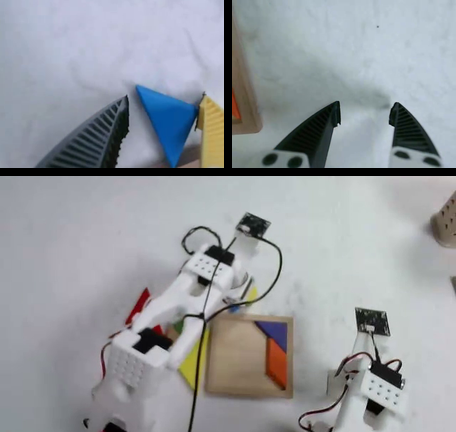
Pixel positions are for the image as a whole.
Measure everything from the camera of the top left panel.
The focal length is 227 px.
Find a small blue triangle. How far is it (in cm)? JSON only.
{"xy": [169, 118], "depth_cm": 11.1}
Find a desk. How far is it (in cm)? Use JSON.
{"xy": [132, 18], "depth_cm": 11.3}
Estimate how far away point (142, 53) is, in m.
0.116
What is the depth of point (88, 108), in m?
0.122
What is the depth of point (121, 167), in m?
0.129
